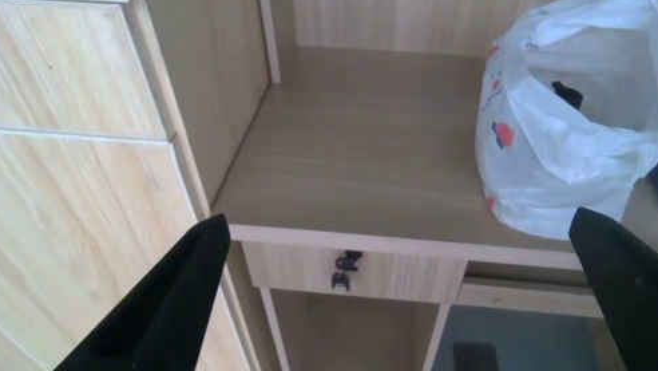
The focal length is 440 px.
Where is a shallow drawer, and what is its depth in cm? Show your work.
Pixel: (405, 277)
Opposite edges: (249, 264), (460, 282)
Size in the image = √((460 - 249)² + (282 - 264)²) = 212 px
True size ≈ 28.4 cm
Depth = focal length × true size / size in the image = 440 × 28.4 / 212 = 58.9 cm
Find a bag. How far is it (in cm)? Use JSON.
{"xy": [563, 157], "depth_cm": 41.5}
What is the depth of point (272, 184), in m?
0.57
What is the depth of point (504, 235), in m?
0.53
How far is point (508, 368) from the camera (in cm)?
113.5
